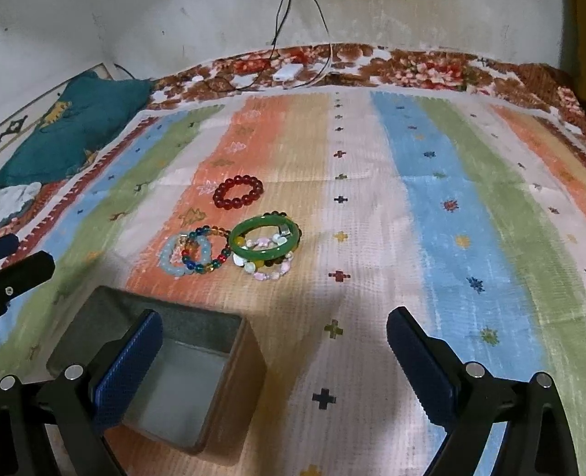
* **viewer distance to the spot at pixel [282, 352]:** 8.3 inches.
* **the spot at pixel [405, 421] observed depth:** 6.1 inches.
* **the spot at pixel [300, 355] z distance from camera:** 8.1 inches.
